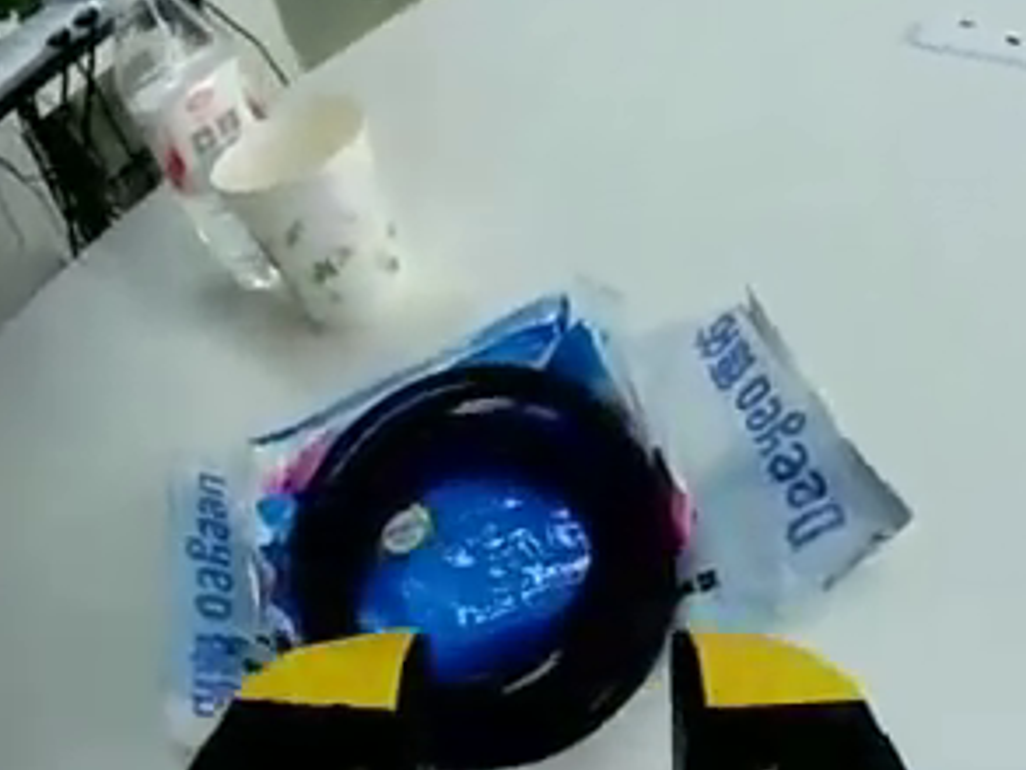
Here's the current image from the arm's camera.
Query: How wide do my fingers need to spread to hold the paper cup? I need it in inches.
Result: A grasp on the paper cup requires a jaw opening of about 2.1 inches.
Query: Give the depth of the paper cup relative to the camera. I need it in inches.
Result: The camera is separated from the paper cup by 10.1 inches.
